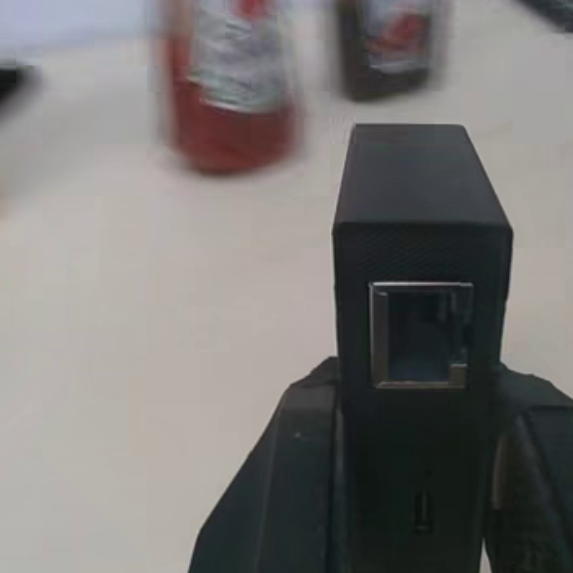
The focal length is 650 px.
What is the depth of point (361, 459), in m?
0.082
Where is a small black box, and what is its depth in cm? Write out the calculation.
Pixel: (420, 276)
Edge pixels: (338, 354), (500, 354)
Apparent size = 500 − 338 = 162 px
Physical size ≈ 1.9 cm
Distance = focal length × physical size ÷ apparent size = 650 × 1.9 ÷ 162 = 7.6 cm
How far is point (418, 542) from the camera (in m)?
0.087
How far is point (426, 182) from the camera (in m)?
0.082
